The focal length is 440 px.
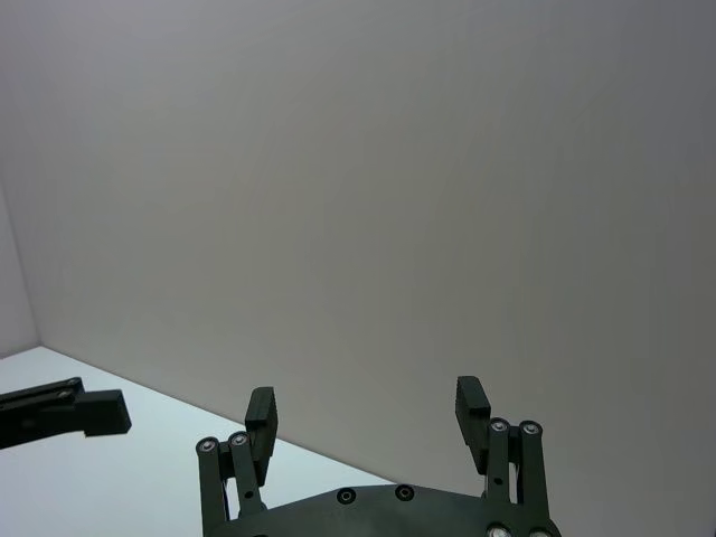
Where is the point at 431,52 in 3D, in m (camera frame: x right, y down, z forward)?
(0.055, -0.157, 0.316)

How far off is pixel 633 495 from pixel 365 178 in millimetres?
314

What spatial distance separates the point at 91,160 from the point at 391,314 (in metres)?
0.47

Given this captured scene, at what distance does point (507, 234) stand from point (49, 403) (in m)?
0.29

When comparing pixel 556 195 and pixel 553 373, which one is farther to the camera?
pixel 553 373

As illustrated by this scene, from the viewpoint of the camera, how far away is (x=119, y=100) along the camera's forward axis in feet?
1.72

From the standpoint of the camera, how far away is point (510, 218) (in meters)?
0.32

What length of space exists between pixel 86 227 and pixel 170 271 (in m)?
0.19

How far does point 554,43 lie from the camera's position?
27.4cm

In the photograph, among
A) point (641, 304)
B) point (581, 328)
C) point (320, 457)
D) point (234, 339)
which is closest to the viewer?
point (641, 304)

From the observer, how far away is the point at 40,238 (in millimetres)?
734

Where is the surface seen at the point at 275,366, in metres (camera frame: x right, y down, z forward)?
(-0.089, 0.109, 0.493)

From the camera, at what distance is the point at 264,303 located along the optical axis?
476mm

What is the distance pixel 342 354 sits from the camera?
0.43 meters

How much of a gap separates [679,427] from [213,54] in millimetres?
495

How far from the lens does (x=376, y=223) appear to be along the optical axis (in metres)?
0.38

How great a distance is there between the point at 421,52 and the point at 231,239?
27.4cm

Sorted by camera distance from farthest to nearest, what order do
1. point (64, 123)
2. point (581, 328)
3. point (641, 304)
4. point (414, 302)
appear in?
1. point (64, 123)
2. point (414, 302)
3. point (581, 328)
4. point (641, 304)

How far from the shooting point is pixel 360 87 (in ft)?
1.16

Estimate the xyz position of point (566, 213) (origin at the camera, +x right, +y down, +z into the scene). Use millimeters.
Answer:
(142, -38, 295)

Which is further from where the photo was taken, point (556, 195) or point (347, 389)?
point (347, 389)

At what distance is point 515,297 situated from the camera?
1.077 ft

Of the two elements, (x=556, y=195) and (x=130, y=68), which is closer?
(x=556, y=195)
